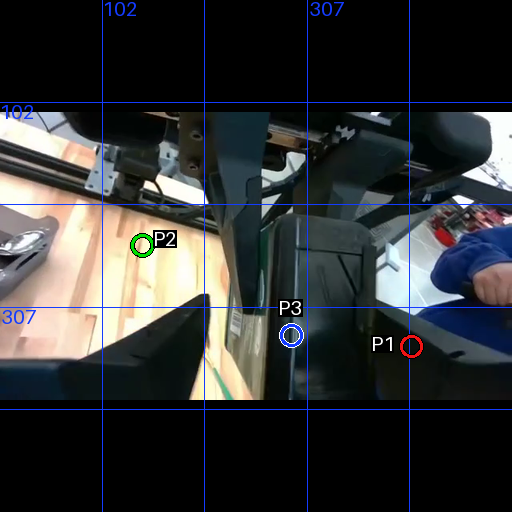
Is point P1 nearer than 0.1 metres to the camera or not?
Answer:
yes
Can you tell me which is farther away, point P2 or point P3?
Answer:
point P2
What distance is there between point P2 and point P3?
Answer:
0.560 metres
